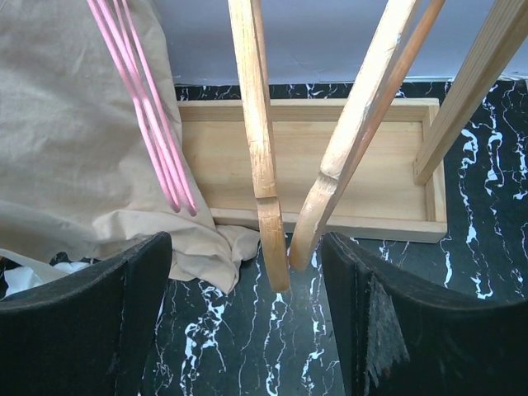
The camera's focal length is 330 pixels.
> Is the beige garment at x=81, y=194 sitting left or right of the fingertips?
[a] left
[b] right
[a]
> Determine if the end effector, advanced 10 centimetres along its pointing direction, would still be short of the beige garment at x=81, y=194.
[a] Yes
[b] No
[a]
